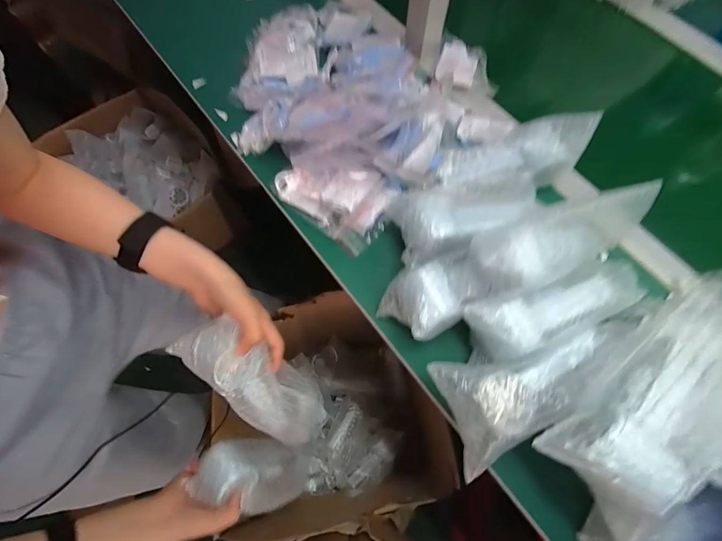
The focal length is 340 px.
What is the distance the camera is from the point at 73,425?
445mm

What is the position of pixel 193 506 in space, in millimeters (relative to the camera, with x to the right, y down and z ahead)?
(-202, 284, 408)

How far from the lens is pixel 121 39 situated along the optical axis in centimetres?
106.0

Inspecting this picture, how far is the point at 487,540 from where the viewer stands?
0.66 meters

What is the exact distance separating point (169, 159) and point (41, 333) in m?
0.80

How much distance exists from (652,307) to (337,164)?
382mm

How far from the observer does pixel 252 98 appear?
48.2 cm

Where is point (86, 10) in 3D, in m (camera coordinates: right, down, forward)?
(-0.849, -0.805, 1.047)

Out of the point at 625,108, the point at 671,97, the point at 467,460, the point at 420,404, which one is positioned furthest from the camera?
the point at 420,404

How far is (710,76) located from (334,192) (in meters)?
0.68

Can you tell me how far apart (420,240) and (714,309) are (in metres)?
0.26

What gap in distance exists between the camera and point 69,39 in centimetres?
117.1

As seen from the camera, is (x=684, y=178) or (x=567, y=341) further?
(x=684, y=178)

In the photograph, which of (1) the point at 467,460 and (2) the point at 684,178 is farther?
(2) the point at 684,178

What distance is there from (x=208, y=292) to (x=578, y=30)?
800 mm

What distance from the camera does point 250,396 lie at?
37.2cm

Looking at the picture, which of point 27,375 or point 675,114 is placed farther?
point 675,114

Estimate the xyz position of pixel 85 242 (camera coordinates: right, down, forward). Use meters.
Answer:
(-0.277, -0.028, 0.340)

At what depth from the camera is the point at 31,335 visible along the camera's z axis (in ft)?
1.20

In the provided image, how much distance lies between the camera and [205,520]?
0.40m

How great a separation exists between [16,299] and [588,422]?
55.5 centimetres

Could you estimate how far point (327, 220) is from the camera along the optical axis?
43.1cm

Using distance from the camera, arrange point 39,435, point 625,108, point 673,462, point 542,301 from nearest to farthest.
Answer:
point 673,462, point 542,301, point 39,435, point 625,108
